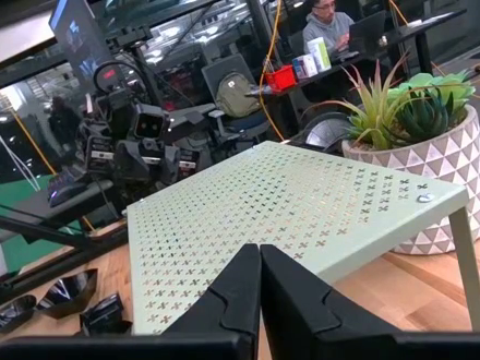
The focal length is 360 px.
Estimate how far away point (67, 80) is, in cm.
347.7
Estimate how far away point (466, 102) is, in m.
0.340
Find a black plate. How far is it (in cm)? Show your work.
Pixel: (63, 301)
Opposite edges: (36, 306), (95, 286)
Apparent span = sqrt((95 - 36)^2 + (306 - 286)^2) = 62 px
True span: about 10.7 cm
Depth = focal length * true span / apparent span = 360 * 10.7 / 62 = 62.1 cm
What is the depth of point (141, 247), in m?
0.325
